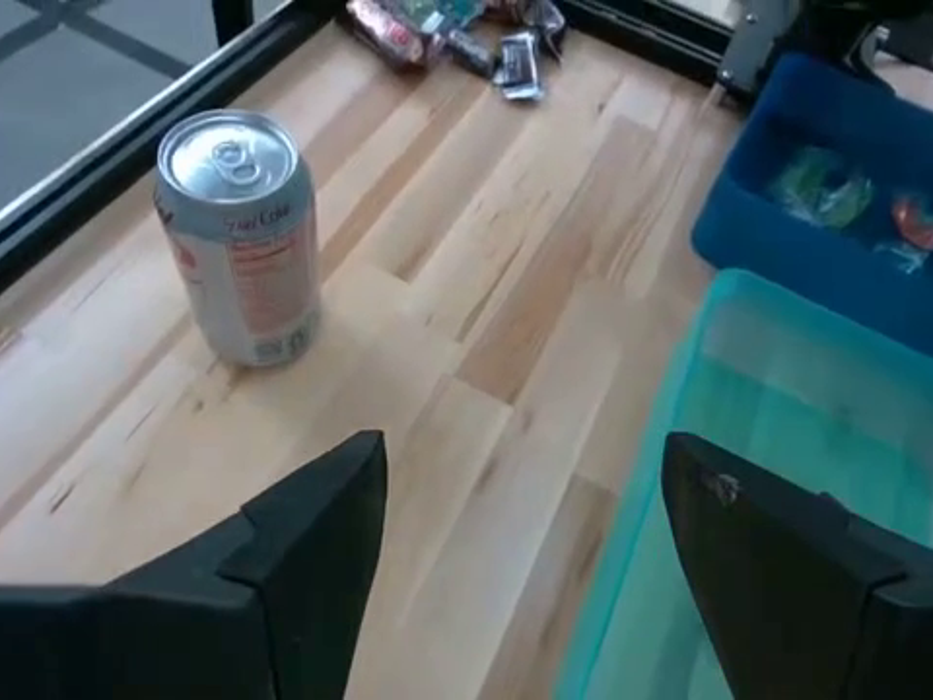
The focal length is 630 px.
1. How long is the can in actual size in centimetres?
~12.4 centimeters.
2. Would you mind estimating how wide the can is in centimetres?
~5.9 centimeters.
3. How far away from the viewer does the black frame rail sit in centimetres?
~55.5 centimeters.
